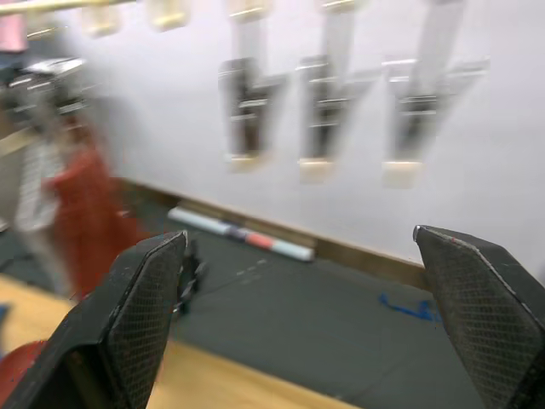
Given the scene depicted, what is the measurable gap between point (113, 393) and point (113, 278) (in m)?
0.022

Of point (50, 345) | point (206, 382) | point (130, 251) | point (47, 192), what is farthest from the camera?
point (206, 382)

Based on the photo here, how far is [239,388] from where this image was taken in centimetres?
26.1

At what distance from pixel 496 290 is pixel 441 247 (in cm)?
2.3

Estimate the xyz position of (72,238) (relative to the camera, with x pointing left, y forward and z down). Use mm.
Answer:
(117, 192, 21)

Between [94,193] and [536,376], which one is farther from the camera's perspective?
[94,193]

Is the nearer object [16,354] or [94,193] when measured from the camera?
[94,193]

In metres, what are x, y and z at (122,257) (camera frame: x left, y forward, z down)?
(0.035, 0.077, 0.013)

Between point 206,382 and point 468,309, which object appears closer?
point 468,309

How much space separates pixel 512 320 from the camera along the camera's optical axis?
0.206ft

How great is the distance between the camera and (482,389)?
72mm

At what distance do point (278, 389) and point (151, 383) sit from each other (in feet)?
0.723

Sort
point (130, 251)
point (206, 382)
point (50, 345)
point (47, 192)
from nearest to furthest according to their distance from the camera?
point (50, 345), point (130, 251), point (47, 192), point (206, 382)

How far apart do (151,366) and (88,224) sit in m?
0.151

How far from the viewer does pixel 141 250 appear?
0.080 m

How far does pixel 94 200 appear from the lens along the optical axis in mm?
197

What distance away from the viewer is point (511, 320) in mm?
63

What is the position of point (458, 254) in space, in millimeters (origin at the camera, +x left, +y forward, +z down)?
(-46, 81, 13)

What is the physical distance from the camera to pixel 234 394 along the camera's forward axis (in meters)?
0.258

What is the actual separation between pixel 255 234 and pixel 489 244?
3.785ft

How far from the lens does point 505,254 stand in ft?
0.246

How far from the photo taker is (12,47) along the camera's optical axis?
37.62 inches
